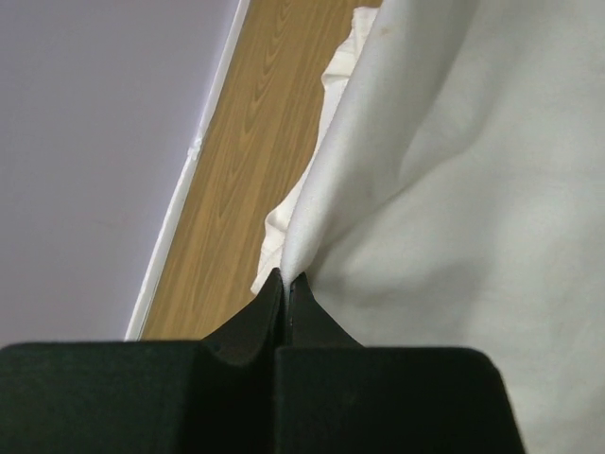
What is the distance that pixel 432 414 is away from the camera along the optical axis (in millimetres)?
30

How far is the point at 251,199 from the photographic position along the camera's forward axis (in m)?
0.359

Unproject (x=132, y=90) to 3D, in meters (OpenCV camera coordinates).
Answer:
(-0.178, -0.146, 0.380)

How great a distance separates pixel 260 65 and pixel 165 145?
139 mm

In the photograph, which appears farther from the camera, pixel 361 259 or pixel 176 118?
pixel 176 118

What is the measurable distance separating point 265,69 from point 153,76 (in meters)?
0.120

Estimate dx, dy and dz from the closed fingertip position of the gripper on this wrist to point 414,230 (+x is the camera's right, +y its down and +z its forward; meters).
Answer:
(0.060, -0.019, 0.032)

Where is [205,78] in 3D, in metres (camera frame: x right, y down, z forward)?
(-0.119, -0.184, 0.441)

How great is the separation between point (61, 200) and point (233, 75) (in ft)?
0.728

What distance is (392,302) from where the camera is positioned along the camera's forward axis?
17.7 centimetres

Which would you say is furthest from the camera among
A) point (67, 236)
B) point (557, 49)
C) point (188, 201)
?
point (188, 201)

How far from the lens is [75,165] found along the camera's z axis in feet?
1.164

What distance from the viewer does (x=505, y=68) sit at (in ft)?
0.617

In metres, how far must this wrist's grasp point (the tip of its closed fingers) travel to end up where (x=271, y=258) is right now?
0.169

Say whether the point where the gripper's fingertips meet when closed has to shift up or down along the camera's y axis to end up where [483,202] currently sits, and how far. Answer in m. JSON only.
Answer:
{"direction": "up", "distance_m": 0.033}

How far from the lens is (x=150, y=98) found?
1.300 feet

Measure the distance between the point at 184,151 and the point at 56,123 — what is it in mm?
136

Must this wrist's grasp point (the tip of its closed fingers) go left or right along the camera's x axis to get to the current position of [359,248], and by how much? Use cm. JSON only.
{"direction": "right", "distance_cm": 3.1}

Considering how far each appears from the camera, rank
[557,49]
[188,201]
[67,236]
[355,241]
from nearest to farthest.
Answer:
[355,241] < [557,49] < [67,236] < [188,201]

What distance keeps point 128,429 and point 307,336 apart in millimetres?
54

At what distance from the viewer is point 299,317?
0.095 metres

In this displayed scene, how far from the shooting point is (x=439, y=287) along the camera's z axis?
0.600 ft

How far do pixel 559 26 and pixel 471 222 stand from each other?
11.1 cm

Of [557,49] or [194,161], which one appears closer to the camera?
[557,49]

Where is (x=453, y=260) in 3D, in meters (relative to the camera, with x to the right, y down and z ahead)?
(0.074, 0.015, 0.184)

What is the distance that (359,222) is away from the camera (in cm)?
16.6
